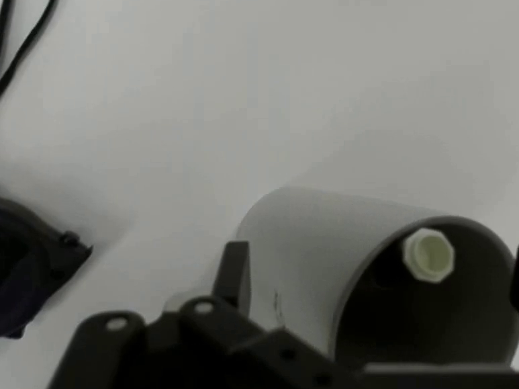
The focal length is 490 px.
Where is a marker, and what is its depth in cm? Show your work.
Pixel: (429, 255)
Opposite edges: (412, 233), (445, 278)
Span in pixels = √((445 - 412)² + (278 - 233)²) = 56 px
Real span ≈ 1.6 cm
Depth = focal length × real span / span in pixels = 490 × 1.6 / 56 = 14.0 cm
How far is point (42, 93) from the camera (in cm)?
22.6
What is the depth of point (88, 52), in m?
0.231
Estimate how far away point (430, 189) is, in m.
0.325
